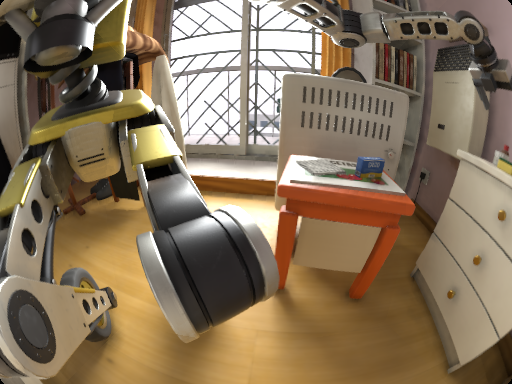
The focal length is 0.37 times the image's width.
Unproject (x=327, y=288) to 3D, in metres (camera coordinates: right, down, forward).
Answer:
(0.234, 0.315, 0.540)

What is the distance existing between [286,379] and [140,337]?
1.291ft

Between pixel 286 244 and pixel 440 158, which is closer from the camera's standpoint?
pixel 286 244

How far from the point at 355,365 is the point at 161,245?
1.777ft

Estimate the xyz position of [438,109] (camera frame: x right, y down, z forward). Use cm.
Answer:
(86.9, -39.3, 55.0)

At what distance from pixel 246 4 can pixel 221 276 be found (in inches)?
61.62

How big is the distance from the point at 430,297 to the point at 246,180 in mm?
1052

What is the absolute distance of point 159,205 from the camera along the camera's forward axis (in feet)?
0.523

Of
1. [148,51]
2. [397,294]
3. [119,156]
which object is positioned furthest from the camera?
[148,51]

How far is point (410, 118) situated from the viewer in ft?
2.906

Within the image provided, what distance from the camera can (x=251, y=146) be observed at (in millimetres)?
1409

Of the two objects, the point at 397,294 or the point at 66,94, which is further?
the point at 397,294

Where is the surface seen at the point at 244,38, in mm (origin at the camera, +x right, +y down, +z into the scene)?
(-79, -1048, 1009)

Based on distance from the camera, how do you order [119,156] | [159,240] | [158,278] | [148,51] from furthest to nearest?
[148,51], [119,156], [159,240], [158,278]

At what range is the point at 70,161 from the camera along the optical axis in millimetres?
242

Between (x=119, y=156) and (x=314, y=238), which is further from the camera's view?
(x=314, y=238)

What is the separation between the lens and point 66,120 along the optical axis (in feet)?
0.641

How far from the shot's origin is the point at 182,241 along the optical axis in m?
0.123

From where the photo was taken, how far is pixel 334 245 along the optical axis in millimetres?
432

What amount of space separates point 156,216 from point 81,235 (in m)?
0.981

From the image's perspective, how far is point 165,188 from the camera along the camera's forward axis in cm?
18.1

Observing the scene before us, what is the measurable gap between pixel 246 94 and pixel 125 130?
3.629 feet

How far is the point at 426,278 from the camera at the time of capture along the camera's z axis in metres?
0.416
